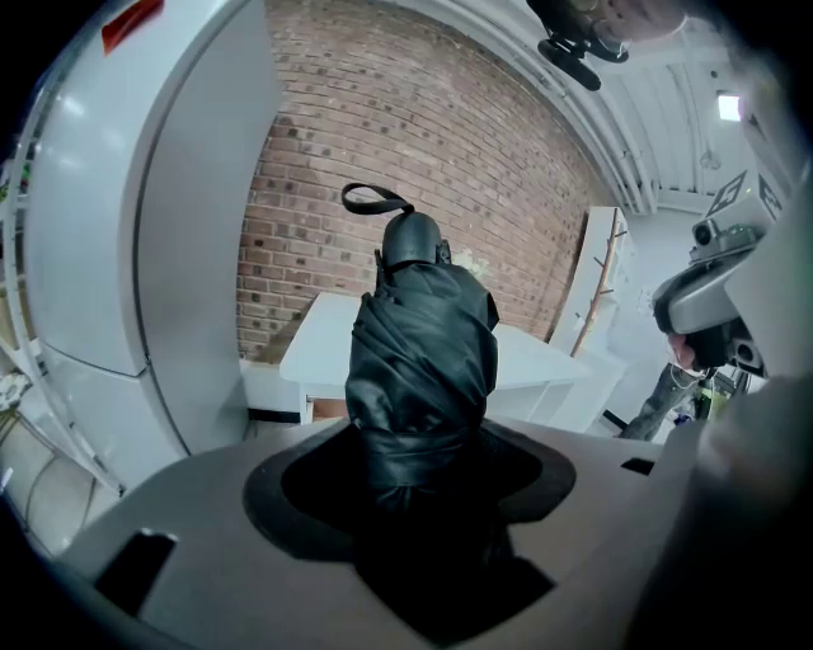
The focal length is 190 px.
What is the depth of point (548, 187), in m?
0.955
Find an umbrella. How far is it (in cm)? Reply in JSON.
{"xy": [421, 361], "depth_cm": 6.8}
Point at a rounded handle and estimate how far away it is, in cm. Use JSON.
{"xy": [413, 241], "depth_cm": 9.9}
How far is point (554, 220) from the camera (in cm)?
106.9
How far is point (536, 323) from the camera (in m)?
1.361
